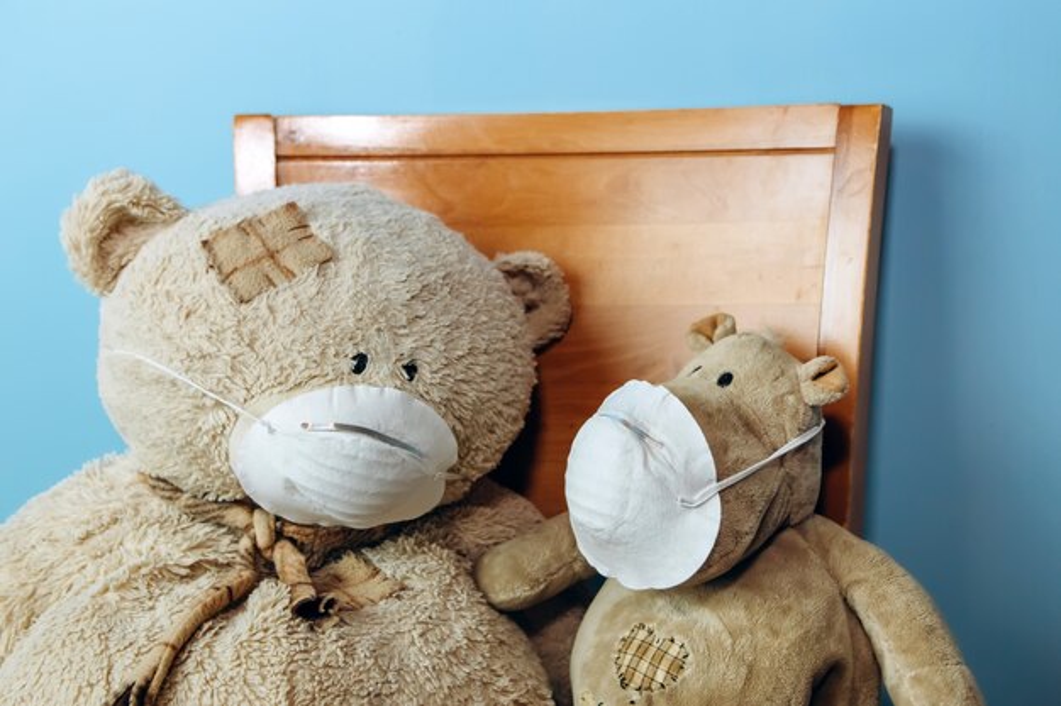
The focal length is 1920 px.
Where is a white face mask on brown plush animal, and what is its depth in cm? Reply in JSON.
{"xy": [678, 466], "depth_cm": 104.1}
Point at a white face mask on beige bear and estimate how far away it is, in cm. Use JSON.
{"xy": [338, 452], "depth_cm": 106.2}
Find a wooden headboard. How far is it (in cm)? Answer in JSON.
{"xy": [638, 237], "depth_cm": 128.2}
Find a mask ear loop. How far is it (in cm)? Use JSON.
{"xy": [192, 385], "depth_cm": 110.2}
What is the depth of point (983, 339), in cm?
127.6
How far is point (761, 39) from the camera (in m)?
1.301
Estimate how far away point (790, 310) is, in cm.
124.2
